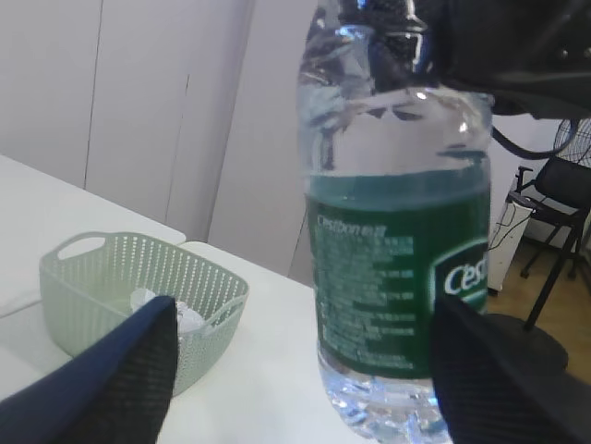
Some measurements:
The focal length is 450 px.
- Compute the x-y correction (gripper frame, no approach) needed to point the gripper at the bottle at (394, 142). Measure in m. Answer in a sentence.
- You'd move 0.024 meters right and 0.045 meters up.
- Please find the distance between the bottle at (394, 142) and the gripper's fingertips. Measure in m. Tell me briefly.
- 0.055 meters, roughly.
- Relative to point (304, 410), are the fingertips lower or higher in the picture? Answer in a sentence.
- In the picture, the fingertips appear higher than point (304, 410).
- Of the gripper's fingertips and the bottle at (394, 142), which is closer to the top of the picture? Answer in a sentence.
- The bottle at (394, 142) is nearer the top of the picture than the gripper's fingertips.
